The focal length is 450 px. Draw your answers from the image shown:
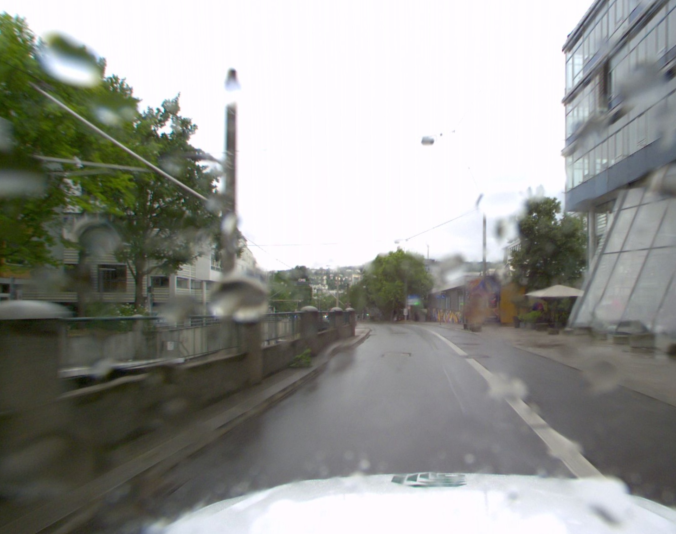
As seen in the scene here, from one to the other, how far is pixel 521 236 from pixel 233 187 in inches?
1290

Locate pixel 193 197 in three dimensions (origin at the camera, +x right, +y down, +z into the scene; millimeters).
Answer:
(-2335, -1136, 8369)

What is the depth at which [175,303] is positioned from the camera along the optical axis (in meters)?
55.3

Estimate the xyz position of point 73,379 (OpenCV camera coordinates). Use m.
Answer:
(-2.17, 0.96, 4.24)

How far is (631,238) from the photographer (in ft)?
64.9

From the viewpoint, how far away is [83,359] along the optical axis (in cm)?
460

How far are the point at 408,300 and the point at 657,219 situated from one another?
54657 millimetres

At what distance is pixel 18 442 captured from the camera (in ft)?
12.3

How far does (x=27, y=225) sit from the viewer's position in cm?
3286

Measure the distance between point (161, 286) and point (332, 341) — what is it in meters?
50.4

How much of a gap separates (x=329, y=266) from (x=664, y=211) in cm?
1506

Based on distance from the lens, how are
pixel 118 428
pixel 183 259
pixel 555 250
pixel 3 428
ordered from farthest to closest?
pixel 183 259 > pixel 555 250 > pixel 118 428 > pixel 3 428

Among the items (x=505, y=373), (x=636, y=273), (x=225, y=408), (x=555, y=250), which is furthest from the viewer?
(x=555, y=250)

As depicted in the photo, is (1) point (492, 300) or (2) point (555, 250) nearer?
(2) point (555, 250)

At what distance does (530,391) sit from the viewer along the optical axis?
7.06 meters

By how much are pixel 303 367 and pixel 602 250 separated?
18.1 meters

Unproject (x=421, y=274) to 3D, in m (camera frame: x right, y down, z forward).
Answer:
(15.23, 1.37, 78.41)

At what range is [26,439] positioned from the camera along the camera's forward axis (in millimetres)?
3823

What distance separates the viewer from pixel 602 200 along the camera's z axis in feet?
81.5

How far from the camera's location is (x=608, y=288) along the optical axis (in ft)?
65.5

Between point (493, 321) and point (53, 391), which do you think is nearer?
point (53, 391)

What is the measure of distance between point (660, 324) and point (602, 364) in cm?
1386
